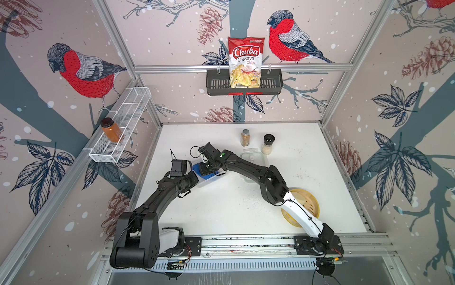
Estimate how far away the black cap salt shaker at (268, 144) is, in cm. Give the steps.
Real size ≈ 13.7 cm
Opposite edges: (266, 155), (269, 133)
Size in the image = √((269 - 266)² + (155 - 133)²) = 22 px
Focal length ≈ 170 px
Depth = focal length × real size / size in the image = 170 × 13.7 / 22 = 105.9 cm
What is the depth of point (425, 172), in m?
0.616
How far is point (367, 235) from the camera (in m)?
0.786
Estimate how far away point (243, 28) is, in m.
0.839
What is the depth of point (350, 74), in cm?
96.4
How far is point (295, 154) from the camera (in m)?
1.070
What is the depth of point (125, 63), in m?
0.897
